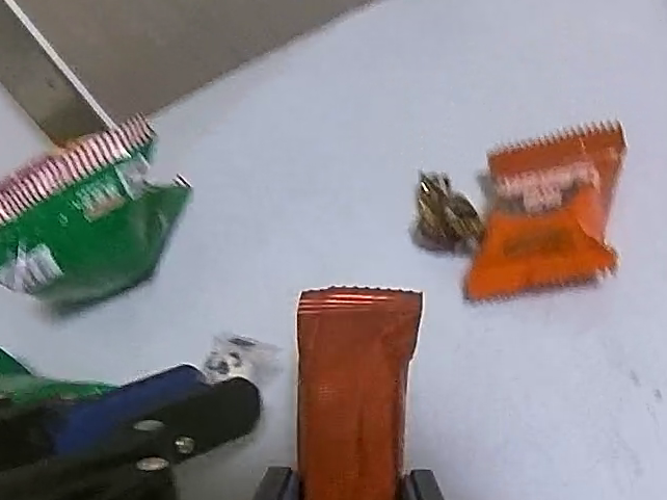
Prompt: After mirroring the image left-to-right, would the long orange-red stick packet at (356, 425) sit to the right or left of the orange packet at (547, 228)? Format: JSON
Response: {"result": "right"}

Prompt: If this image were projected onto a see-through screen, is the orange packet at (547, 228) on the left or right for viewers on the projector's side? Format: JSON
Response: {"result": "right"}

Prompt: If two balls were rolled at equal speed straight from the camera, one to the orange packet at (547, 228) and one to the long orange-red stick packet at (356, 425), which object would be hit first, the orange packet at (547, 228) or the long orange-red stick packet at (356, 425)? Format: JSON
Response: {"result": "the long orange-red stick packet"}

